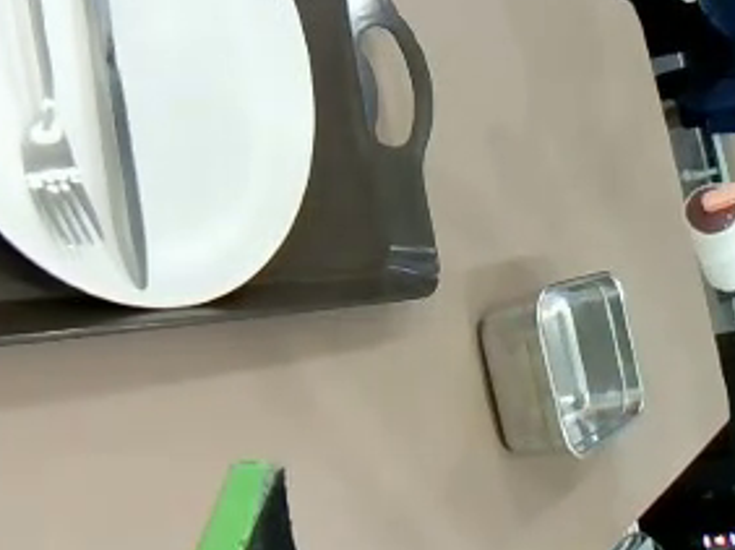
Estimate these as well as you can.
### Taking depth into account, what's the distance between point (x=160, y=222) and point (x=58, y=420)? Round it.
4 inches

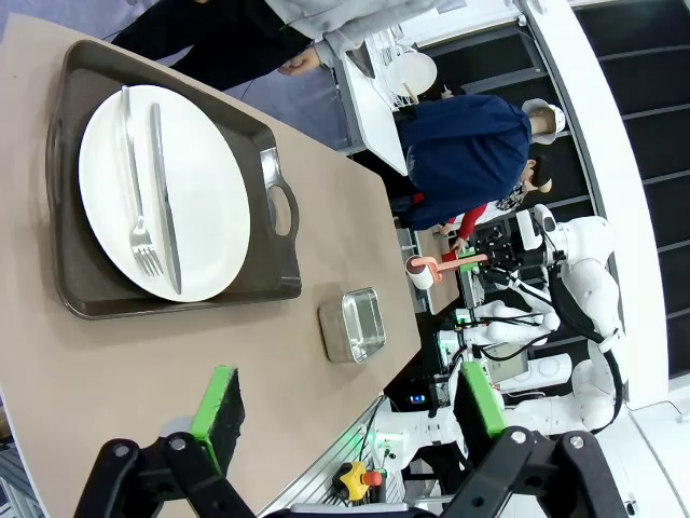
### Taking depth into account, what's the distance between point (x=99, y=271) and point (x=588, y=475)? Round it.
15 inches

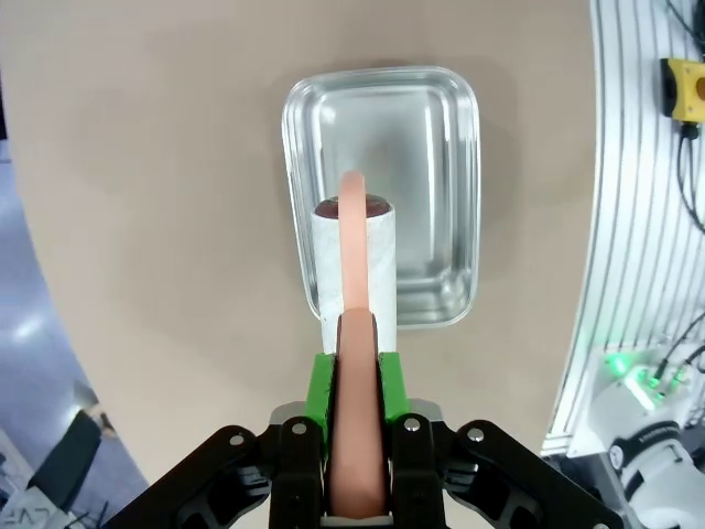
### Taking depth into account, what's the distance between point (x=464, y=157) and point (x=40, y=116)? Round it.
16 inches

